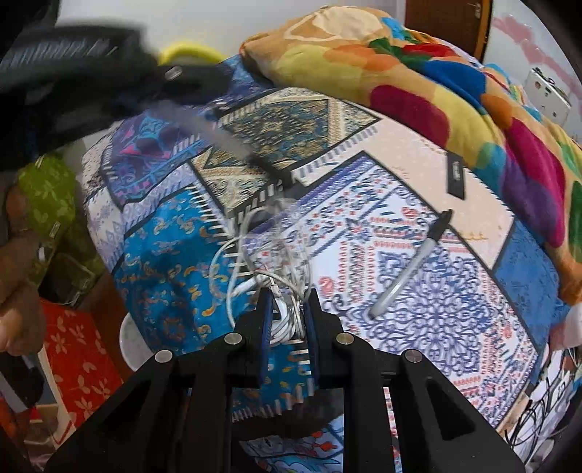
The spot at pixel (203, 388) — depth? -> The estimated depth of the spot at pixel (203, 388) from the camera is 51 mm.
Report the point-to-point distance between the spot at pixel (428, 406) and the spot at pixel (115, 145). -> From the spot at pixel (428, 406) to the spot at pixel (115, 145) it is 470 mm.
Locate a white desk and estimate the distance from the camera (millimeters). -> I don't see the white desk anywhere in the frame.
